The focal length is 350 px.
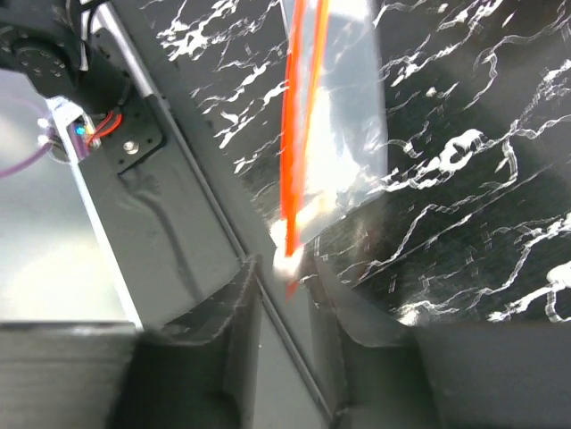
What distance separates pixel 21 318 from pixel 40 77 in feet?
0.856

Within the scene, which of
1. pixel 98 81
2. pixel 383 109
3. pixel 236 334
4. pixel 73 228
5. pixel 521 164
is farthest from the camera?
pixel 73 228

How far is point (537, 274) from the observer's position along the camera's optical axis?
26.8 centimetres

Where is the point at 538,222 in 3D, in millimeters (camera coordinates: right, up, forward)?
(198, -4, 275)

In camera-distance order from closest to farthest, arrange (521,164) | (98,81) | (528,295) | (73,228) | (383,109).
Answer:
1. (528,295)
2. (521,164)
3. (383,109)
4. (98,81)
5. (73,228)

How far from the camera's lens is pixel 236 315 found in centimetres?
8.5

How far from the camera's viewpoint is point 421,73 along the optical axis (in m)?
0.326

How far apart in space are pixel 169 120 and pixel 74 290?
0.700 feet

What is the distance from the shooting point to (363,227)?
31.0cm

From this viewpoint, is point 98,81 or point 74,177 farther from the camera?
point 74,177

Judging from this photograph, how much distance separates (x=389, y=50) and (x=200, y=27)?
0.223 metres

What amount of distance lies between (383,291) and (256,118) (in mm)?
212

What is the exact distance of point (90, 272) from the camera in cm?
37.5

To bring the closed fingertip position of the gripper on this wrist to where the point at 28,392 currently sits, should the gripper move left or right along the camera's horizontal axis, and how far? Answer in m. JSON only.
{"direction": "left", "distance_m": 0.021}

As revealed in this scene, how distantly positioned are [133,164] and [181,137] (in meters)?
0.061

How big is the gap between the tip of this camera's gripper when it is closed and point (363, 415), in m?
0.093

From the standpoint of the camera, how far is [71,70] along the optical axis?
319 millimetres

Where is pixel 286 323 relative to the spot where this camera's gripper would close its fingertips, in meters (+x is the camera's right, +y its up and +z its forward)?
(0.000, -0.075, 0.162)

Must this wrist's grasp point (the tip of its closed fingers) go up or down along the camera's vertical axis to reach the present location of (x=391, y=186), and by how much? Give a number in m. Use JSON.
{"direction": "up", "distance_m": 0.048}

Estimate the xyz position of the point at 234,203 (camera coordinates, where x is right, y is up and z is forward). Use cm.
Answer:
(-5.5, 1.5, 34.9)

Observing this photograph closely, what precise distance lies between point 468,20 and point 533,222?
0.197 meters

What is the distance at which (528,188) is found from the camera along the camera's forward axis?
11.10 inches

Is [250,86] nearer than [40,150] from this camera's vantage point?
Yes

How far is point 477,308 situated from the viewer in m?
0.273

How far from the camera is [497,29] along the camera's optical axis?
316 millimetres

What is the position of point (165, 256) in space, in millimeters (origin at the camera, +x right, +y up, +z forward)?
(-125, -39, 353)

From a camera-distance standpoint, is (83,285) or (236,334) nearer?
(236,334)
